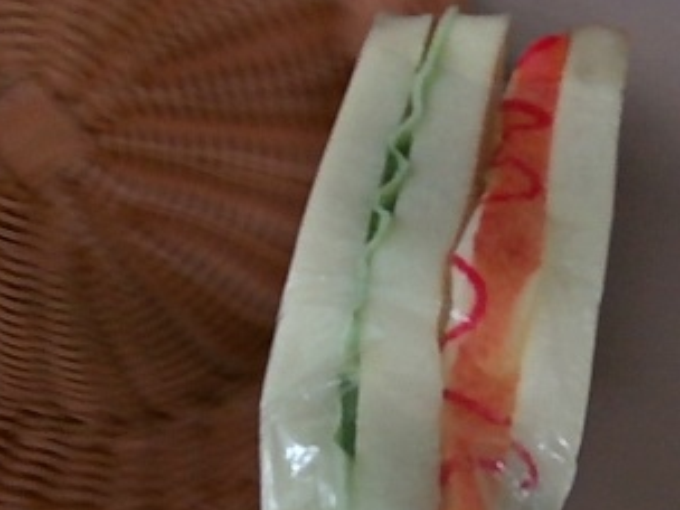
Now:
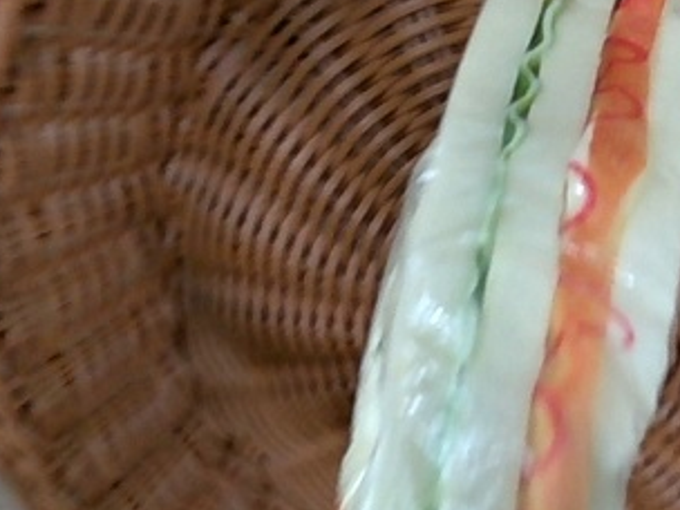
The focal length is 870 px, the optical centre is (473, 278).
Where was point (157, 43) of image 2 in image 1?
out of view
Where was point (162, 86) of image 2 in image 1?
out of view
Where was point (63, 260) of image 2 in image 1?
out of view
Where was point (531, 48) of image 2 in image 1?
moved
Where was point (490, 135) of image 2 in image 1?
moved
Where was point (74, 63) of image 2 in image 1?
out of view
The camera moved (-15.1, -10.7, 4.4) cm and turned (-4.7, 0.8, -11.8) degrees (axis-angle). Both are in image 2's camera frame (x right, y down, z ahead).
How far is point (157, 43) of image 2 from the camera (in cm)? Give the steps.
Match in image 1: out of view, so can't triangulate
Depth by eye: about 21.0 cm
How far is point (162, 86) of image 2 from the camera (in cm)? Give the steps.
Match in image 1: out of view, so can't triangulate
Depth by eye: about 22.0 cm
